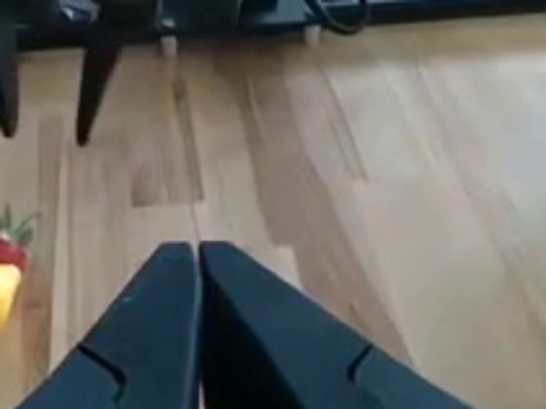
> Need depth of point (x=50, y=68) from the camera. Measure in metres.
Roughly 0.595 metres.
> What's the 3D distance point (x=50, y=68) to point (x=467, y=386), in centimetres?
Close to 35.8 centimetres.
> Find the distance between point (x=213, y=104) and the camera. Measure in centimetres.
The depth is 57.0 centimetres.
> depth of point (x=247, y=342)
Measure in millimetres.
Depth: 79 millimetres.
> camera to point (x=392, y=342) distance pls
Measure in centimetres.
43.2 centimetres or so.
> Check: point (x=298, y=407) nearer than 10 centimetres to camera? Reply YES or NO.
YES.
